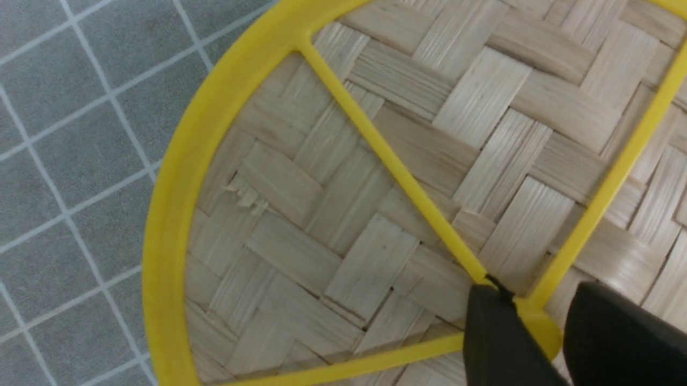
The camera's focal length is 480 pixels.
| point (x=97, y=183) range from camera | 10 in |
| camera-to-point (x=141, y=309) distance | 10 in |
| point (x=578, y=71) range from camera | 5 in |
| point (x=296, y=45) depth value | 6 in |
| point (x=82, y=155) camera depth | 10 in |
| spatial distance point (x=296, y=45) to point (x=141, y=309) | 7 in |
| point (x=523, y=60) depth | 5 in |
